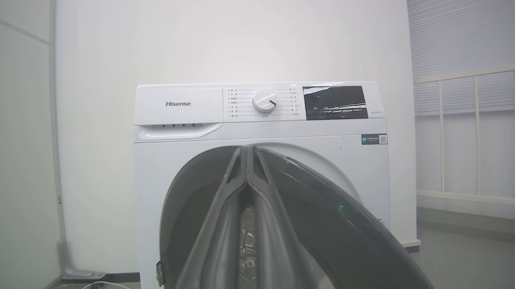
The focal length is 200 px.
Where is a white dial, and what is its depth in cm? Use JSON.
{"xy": [264, 101], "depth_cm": 44.3}
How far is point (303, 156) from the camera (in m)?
0.47
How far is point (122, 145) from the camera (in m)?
0.98
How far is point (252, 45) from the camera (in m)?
1.04
